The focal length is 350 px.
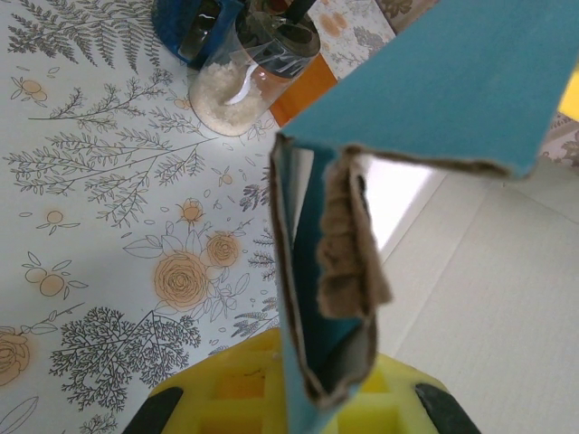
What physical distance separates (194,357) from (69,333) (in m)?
0.08

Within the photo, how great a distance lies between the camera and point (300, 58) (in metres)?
0.25

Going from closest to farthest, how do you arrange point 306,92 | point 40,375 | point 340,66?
point 40,375, point 306,92, point 340,66

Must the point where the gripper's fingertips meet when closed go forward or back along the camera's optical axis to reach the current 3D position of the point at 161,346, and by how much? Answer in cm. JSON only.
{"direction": "forward", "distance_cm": 13.4}

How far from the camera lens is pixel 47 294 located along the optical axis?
0.20 meters

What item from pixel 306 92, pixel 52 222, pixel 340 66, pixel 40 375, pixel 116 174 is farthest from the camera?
pixel 340 66

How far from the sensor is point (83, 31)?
274mm

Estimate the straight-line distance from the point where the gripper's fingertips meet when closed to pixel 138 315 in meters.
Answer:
0.17

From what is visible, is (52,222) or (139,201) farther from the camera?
(139,201)

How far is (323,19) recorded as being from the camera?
51.9cm

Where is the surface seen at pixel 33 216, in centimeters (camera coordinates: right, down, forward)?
(-15.6, -0.1, 21.0)

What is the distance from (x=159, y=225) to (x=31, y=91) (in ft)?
0.40

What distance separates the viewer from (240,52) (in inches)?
9.83

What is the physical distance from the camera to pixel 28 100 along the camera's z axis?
23.1 cm

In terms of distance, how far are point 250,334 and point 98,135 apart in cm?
18.4

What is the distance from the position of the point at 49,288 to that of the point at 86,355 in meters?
0.04

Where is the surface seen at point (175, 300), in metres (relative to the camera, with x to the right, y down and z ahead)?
(-0.081, 0.058, 0.244)

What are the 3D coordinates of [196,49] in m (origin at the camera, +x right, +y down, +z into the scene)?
(-0.074, -0.131, 0.272)

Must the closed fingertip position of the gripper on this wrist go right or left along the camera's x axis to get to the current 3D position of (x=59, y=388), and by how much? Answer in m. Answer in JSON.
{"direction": "left", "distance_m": 0.128}

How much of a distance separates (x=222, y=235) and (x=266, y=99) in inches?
4.56

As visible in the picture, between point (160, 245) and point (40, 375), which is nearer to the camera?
point (40, 375)

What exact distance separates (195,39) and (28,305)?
0.21 meters

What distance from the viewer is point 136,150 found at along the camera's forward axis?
26.6 cm

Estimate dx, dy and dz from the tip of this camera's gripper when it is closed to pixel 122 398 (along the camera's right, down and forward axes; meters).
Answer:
(-0.102, 0.072, 0.111)

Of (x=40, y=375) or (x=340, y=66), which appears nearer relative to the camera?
(x=40, y=375)

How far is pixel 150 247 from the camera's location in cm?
24.7

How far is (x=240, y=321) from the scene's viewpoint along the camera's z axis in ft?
0.88
